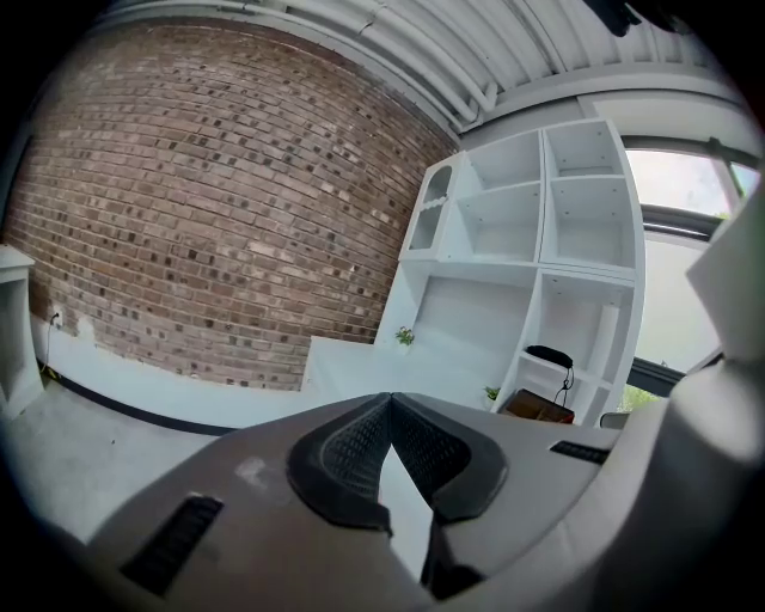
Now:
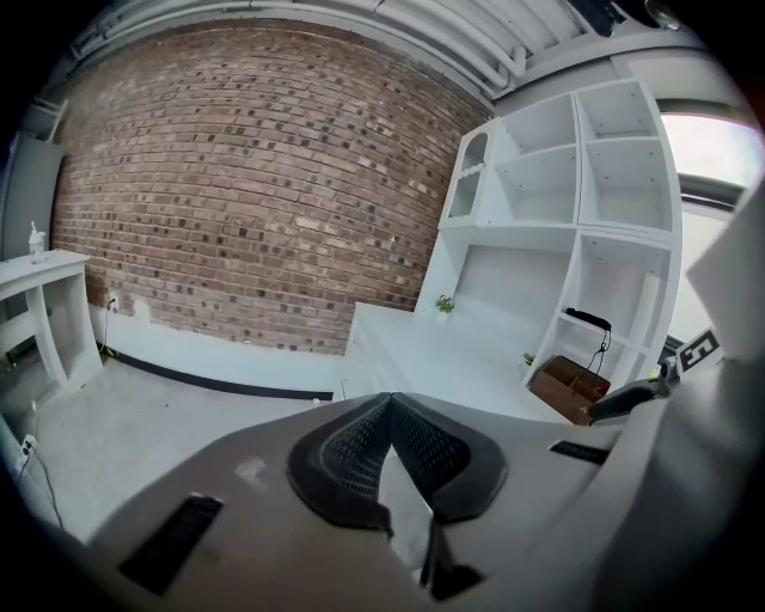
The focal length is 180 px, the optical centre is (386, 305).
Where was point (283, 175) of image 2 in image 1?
[241, 194]
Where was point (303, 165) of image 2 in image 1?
[262, 186]
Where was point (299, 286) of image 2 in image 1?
[250, 317]
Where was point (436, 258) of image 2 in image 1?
[396, 289]
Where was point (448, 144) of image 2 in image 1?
[413, 174]
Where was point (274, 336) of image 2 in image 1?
[223, 370]
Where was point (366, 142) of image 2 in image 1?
[330, 167]
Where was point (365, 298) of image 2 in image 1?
[321, 330]
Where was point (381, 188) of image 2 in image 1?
[343, 215]
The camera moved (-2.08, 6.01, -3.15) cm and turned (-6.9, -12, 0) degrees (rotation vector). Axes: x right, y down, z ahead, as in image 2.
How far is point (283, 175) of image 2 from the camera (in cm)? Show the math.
In image 1: (241, 194)
Lens distortion: too large to triangulate
Depth ≈ 70.0 cm
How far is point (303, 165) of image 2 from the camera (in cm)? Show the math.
In image 1: (262, 186)
Lens distortion: too large to triangulate
Depth ≈ 71.5 cm
